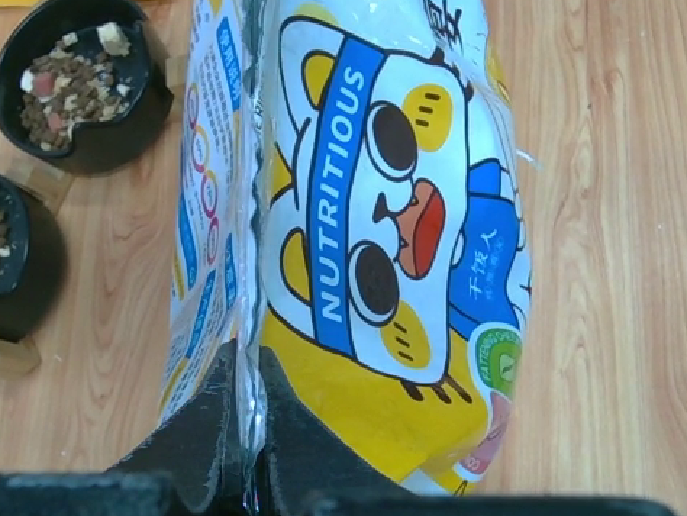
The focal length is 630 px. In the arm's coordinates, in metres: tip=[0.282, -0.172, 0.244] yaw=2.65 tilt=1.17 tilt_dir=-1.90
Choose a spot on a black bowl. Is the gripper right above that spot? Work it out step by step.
Black bowl: at (107, 142)
Where the gripper would land: (388, 410)
Gap right in the picture: about -0.165 m
Gap up in the picture: about 0.168 m
Picture right, in the arm's axes = (cos(yaw), sin(yaw)) = (cos(2.65), sin(2.65)) = (-0.882, 0.472)
Picture up, in the arm's axes = (-sin(yaw), cos(yaw)) = (-0.472, -0.882)
Move = gap right * picture right + gap up * picture up = -0.165 * (-0.882, 0.472) + 0.168 * (-0.472, -0.882) = (0.066, -0.226) m
Target = tip + move = (0.282, -0.172) + (0.066, -0.226) = (0.348, -0.398) m
Distance to move = sqrt(0.066^2 + (-0.226)^2) = 0.235 m
Lined up (within 0.02 m)? 0.235 >= 0.02, so no
